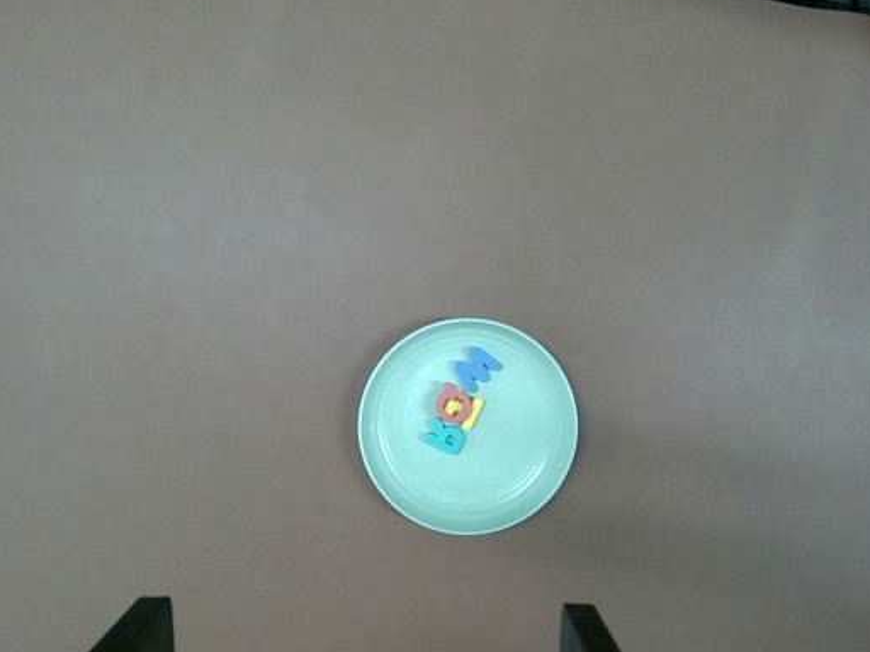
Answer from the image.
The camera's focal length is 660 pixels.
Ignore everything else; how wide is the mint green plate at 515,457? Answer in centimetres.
19.8 centimetres

